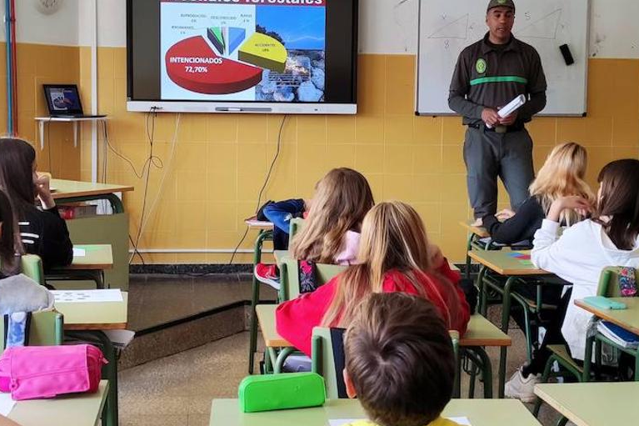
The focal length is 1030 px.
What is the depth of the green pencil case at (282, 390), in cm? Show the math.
Edge pixels: (237, 395), (325, 389)
Actual size ≈ 19.2 cm
Size in pixels = √((325 - 237)² + (395 - 389)²) = 88 px
Distance from the camera = focal length · actual size / size in pixels = 1030 · 19.2 / 88 = 224.7 cm
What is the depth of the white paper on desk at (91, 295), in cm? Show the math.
Edge pixels: (51, 293), (124, 293)
Actual size ≈ 23.9 cm
Size in pixels = 124 - 51 = 73 px
Distance from the camera = focal length · actual size / size in pixels = 1030 · 23.9 / 73 = 337.2 cm
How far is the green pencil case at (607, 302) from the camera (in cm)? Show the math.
Edge pixels: (582, 298), (626, 308)
Actual size ≈ 14.7 cm
Size in pixels = √((626 - 582)² + (308 - 298)²) = 45 px
Distance from the camera = focal length · actual size / size in pixels = 1030 · 14.7 / 45 = 336.5 cm
